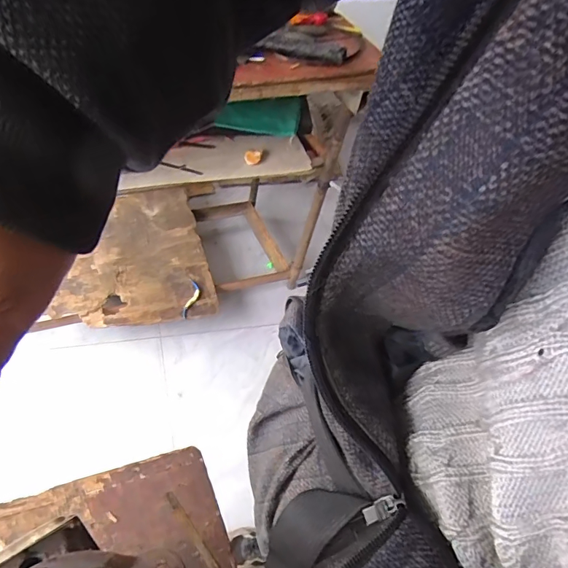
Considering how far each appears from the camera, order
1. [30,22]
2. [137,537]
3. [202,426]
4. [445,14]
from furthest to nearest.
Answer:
1. [202,426]
2. [137,537]
3. [445,14]
4. [30,22]

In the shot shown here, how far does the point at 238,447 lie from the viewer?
54.55 inches

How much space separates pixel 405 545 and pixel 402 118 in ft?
0.590

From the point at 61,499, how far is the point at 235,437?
0.836m

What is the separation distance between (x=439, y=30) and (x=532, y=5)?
6.2cm

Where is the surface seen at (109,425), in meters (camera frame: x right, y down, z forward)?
(-0.581, 0.474, 1.352)

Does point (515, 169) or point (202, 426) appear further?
point (202, 426)

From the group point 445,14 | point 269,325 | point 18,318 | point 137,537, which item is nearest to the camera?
point 18,318

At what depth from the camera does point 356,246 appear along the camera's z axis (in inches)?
6.32

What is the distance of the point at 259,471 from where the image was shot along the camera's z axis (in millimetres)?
364

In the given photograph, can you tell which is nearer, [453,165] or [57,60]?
[57,60]

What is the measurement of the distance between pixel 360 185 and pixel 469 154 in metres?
0.068

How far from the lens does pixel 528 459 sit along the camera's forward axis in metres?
0.173

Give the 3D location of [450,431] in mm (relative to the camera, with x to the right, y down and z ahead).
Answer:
(74, 70, 217)

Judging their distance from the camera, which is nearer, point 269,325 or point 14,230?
point 14,230

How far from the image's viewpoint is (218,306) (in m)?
1.620

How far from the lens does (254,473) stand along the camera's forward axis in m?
0.370

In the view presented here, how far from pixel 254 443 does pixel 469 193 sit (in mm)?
288

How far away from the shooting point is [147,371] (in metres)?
1.483

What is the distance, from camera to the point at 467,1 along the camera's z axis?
17.8cm

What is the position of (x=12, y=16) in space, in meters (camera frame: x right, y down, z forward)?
(-0.066, -0.064, 0.105)

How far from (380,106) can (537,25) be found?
2.74 inches

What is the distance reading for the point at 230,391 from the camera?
1515 mm
